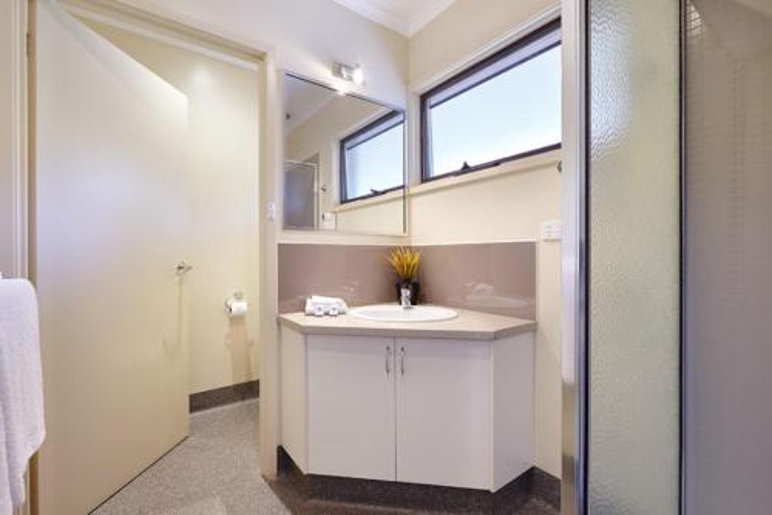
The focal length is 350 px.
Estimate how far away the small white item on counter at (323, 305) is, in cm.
167.9
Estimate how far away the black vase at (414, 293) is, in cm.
200.2
